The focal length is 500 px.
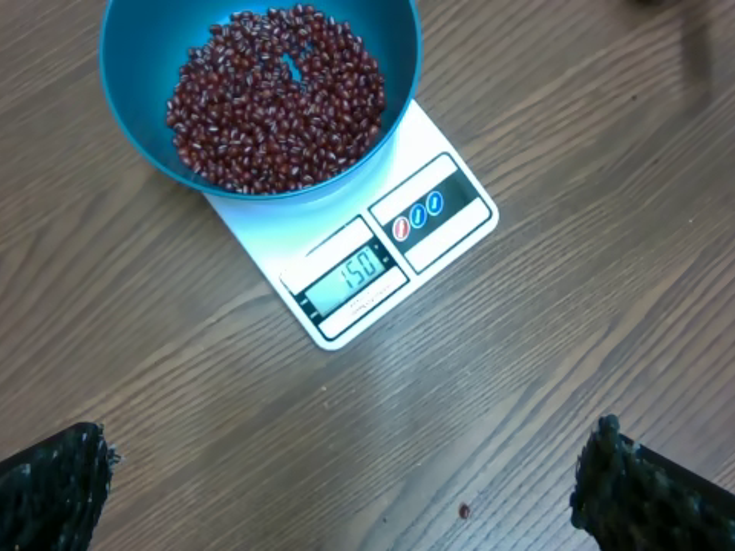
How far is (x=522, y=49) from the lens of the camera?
0.377 metres

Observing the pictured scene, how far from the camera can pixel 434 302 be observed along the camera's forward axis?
347mm

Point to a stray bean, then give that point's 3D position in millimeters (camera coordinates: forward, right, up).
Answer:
(463, 510), at (329, 63, -156)

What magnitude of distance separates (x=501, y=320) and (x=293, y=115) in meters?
0.194

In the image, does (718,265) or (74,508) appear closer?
(74,508)

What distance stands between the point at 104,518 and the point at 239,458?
9.5cm

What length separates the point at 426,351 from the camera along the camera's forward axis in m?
0.342

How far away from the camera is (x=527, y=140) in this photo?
36.7 cm

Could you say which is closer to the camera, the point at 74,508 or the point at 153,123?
the point at 74,508

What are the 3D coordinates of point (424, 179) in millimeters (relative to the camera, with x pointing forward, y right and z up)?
(337, 38, 64)

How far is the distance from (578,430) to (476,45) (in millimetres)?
288

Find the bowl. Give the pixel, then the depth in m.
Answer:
[137, 77], 0.279 m

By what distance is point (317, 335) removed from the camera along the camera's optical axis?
32.4 cm

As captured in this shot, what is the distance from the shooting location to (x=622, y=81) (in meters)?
0.377

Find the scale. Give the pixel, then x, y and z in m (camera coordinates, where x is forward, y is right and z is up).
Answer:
[382, 257], at (0.332, 0.009, 0.012)

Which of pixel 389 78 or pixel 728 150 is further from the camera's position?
pixel 728 150

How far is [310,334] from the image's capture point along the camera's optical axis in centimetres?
34.0

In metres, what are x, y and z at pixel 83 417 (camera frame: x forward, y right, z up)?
(0.325, -0.190, -0.095)

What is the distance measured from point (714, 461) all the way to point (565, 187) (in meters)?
0.213

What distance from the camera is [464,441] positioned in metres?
0.335
